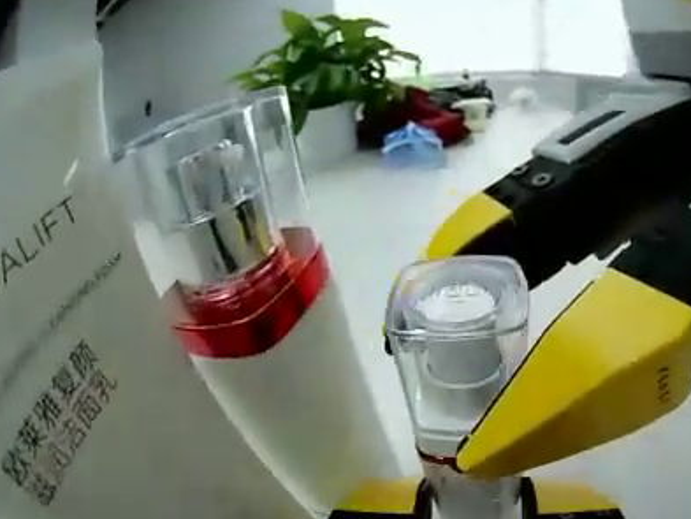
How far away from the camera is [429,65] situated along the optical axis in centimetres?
188.1

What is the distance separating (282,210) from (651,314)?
79mm

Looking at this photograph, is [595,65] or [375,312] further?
[595,65]

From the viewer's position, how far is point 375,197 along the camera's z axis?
52.5 cm

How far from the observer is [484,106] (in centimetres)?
91.3

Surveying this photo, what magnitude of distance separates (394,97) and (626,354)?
846 millimetres

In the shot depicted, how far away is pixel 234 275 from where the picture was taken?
7.6 cm

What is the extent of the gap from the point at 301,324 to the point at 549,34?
2190 mm

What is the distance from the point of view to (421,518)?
0.073 metres

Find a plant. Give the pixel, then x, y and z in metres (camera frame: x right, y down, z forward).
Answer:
[329,62], at (-0.063, -0.413, 0.716)

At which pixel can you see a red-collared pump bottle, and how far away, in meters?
[247, 298], 0.075 meters

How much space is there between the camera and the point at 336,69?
652mm

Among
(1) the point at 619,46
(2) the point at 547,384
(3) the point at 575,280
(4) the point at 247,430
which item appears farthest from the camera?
(1) the point at 619,46

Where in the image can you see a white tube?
(36, 345)

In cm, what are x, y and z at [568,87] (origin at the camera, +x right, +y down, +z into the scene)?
(111.5, -101.1, 162.7)

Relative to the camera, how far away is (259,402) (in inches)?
3.01

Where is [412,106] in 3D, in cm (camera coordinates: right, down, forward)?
(12.6, -34.2, 77.5)

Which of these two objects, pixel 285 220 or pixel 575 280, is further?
pixel 575 280

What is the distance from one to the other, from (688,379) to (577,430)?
24 millimetres

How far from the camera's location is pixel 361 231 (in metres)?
0.426
